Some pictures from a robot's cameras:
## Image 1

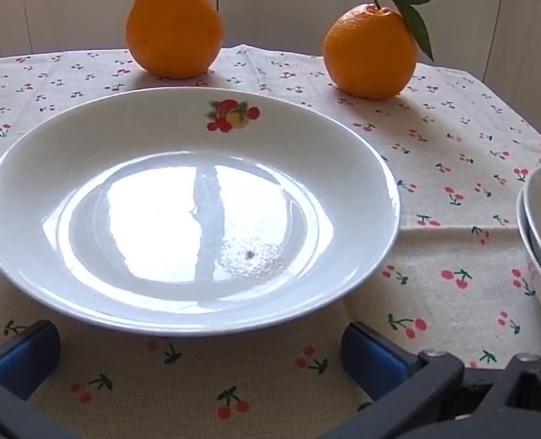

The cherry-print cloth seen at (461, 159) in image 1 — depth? 11.6 inches
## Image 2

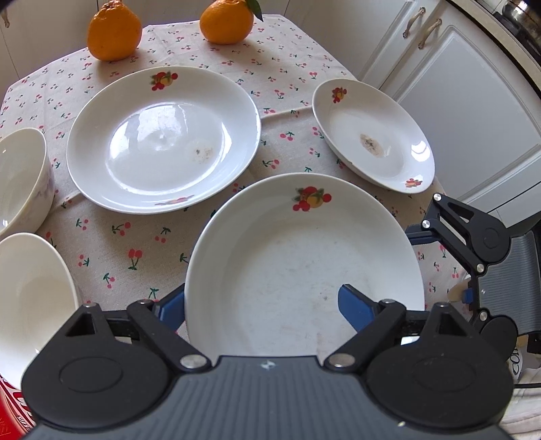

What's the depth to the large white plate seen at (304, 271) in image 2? 6.8 inches
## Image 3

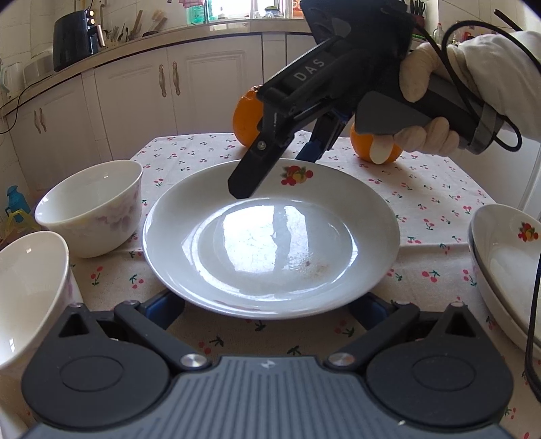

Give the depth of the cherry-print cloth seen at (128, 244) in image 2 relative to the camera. 7.3 inches
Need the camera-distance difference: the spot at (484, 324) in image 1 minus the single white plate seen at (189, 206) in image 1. -1.3 inches
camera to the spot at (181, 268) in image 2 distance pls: 7.5 inches
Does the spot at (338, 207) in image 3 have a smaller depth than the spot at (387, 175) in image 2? yes
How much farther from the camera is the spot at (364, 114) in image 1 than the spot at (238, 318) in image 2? 7.1 inches
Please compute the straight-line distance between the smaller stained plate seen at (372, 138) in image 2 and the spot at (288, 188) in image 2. 7.8 inches
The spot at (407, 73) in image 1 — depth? 13.3 inches
